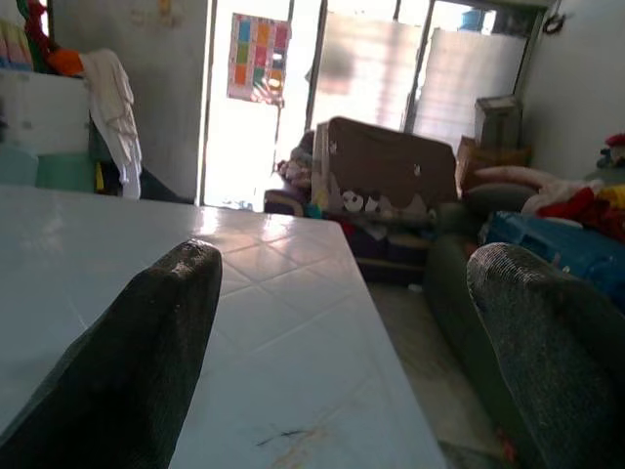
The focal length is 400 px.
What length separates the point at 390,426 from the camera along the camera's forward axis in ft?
1.03

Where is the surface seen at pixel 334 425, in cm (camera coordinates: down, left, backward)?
(15.2, -1.7, -30.7)

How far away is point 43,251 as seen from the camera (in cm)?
53.5

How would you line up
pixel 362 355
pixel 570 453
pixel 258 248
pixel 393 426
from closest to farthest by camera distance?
pixel 570 453
pixel 393 426
pixel 362 355
pixel 258 248

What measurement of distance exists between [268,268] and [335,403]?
0.28 meters

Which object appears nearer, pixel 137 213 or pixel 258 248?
pixel 258 248

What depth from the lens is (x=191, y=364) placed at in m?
0.08

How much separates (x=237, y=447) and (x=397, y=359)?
196mm

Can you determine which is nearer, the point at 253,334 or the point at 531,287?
the point at 531,287

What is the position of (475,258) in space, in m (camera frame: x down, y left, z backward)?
(0.007, -0.043, -0.104)

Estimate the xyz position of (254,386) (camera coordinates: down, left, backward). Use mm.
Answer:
(133, 49, -337)

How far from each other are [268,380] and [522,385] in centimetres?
29.7

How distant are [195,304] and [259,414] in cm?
26.1

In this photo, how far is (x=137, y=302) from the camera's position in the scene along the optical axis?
0.07 meters

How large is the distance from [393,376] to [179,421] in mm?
335

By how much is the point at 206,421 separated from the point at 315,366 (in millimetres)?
117

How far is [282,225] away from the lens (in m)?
0.81

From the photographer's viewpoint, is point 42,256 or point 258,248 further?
point 258,248

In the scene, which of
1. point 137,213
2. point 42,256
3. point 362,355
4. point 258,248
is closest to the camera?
point 362,355

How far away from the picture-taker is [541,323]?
0.238ft

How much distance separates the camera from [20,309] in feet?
1.30

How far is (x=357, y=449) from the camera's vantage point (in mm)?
287

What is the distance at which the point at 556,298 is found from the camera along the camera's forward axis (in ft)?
0.23
